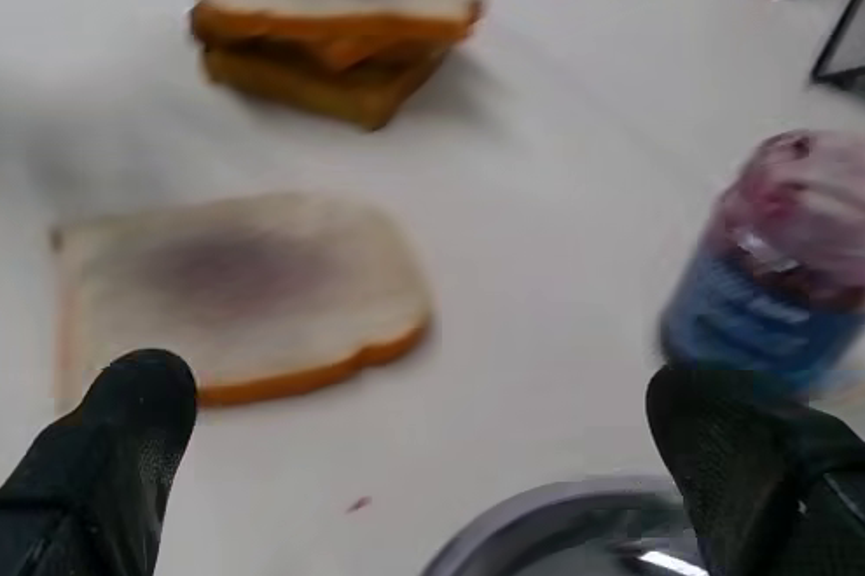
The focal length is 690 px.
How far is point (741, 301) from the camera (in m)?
0.210
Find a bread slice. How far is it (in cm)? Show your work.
Location: (282, 294)
Opposite edges: (61, 321), (422, 279)
Size in pixels = sqrt((422 - 61)^2 + (321 - 279)^2) = 363 px
True size ≈ 13.2 cm
Distance = focal length * true size / size in pixels = 690 * 13.2 / 363 = 25.1 cm
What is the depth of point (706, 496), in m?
0.086
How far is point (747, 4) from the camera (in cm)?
51.1
